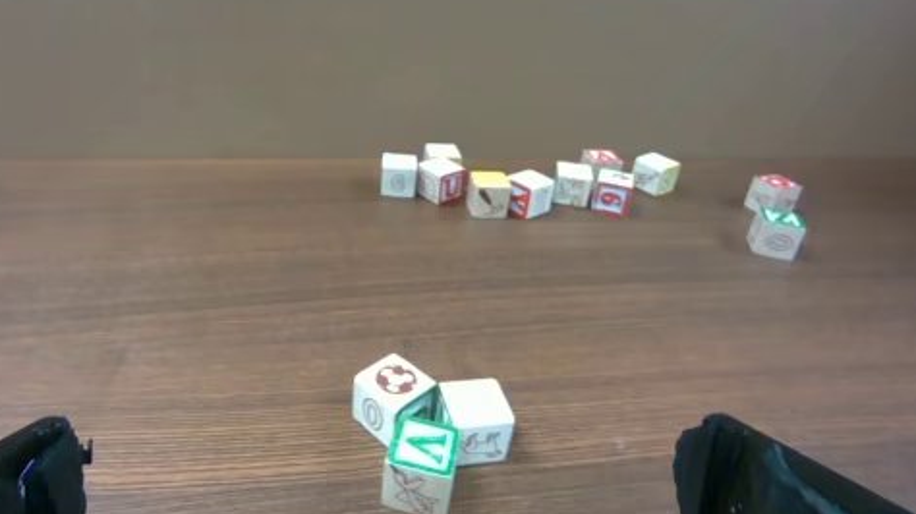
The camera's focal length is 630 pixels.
Input: Do you know how wide the small green-printed cube at pixel (x=420, y=460) is?
Output: 3.1 cm
Input: depth from camera for the circle at pixel (x=373, y=414)
Output: 31.5 cm
Input: Estimate the distance that separates the small green-printed cube at pixel (x=420, y=460) and the circle at pixel (x=373, y=414).
Output: 4.7 cm
